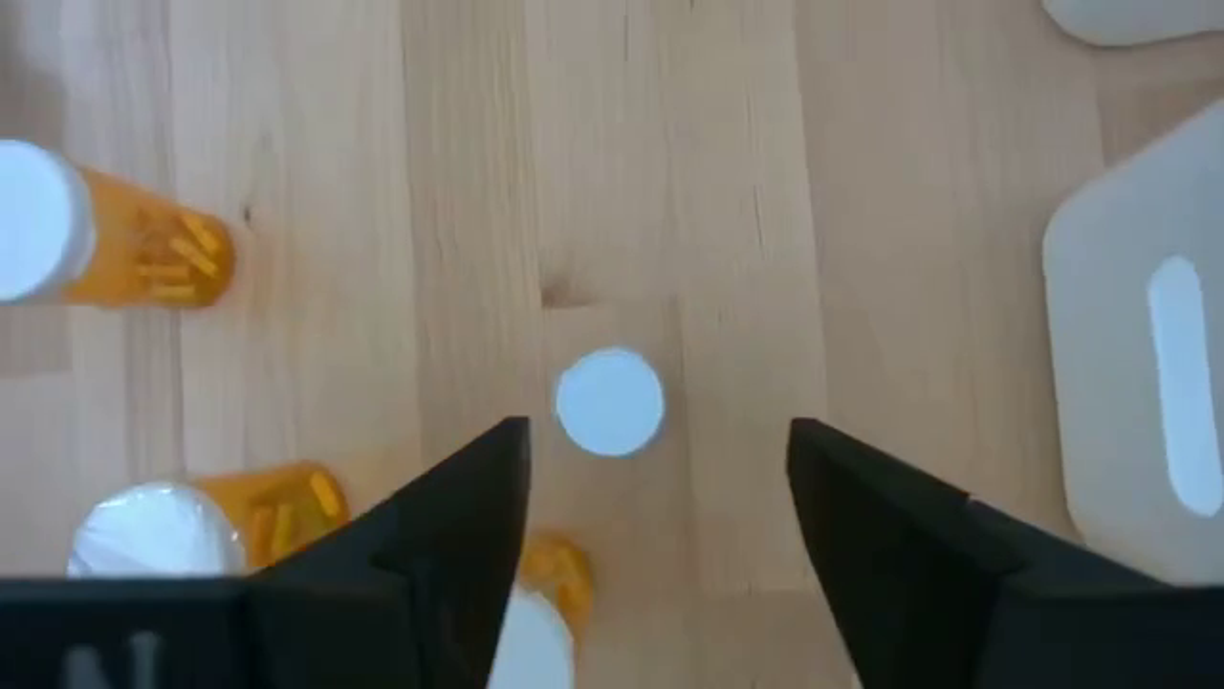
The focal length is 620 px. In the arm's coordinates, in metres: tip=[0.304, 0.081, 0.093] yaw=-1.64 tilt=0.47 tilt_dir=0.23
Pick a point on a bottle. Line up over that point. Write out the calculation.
Bottle: at (104, 245)
Where the gripper would land: (684, 422)
Error right in the image ≈ -0.160 m
Error up in the image ≈ 0.051 m
Image right, in the arm's axes = (cos(yaw), sin(yaw)) = (cos(-1.64), sin(-1.64)) = (-0.069, -0.998)
Image up, in the arm's axes = (-sin(yaw), cos(yaw)) = (0.998, -0.069)
Move = error right · image right + error up · image up = -0.160 · (-0.069, -0.998) + 0.051 · (0.998, -0.069) = (0.062, 0.156) m
New position = tip + move = (0.304, 0.081) + (0.062, 0.156) = (0.366, 0.237) m
Distance to move = √(0.062² + 0.156²) = 0.168 m
Already lined up (within 0.02 m)? 0.168 ≥ 0.02, so no
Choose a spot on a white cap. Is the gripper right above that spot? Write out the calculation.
White cap: at (44, 192)
Where the gripper would land: (684, 422)
Error right in the image ≈ -0.169 m
Error up in the image ≈ 0.063 m
Image right, in the arm's axes = (cos(yaw), sin(yaw)) = (cos(-1.64), sin(-1.64)) = (-0.069, -0.998)
Image up, in the arm's axes = (-sin(yaw), cos(yaw)) = (0.998, -0.069)
Move = error right · image right + error up · image up = -0.169 · (-0.069, -0.998) + 0.063 · (0.998, -0.069) = (0.075, 0.164) m
New position = tip + move = (0.304, 0.081) + (0.075, 0.164) = (0.379, 0.245) m
Distance to move = √(0.075² + 0.164²) = 0.180 m
Lined up (within 0.02 m)? 0.180 ≥ 0.02, so no
